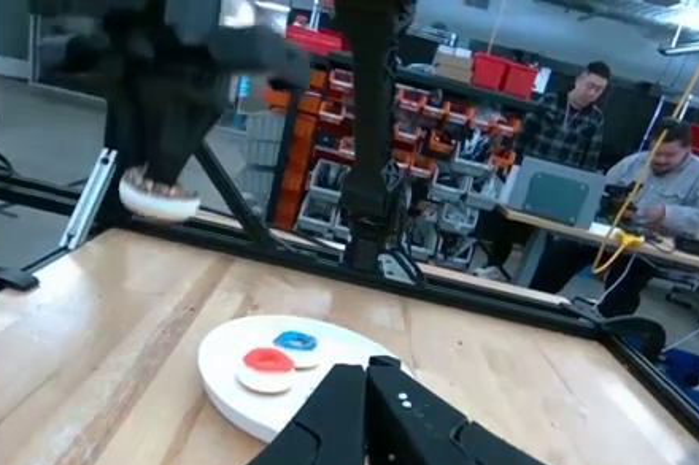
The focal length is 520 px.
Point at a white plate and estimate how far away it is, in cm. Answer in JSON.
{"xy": [258, 413], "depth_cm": 38.0}
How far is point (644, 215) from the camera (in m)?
2.057
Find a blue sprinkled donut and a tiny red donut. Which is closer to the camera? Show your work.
Blue sprinkled donut: pixel (294, 340), depth ≈ 48.3 cm
Tiny red donut: pixel (266, 359), depth ≈ 43.5 cm
Comparison: 43.5 < 48.3
Closer: tiny red donut
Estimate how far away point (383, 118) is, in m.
0.589
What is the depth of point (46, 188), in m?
0.738
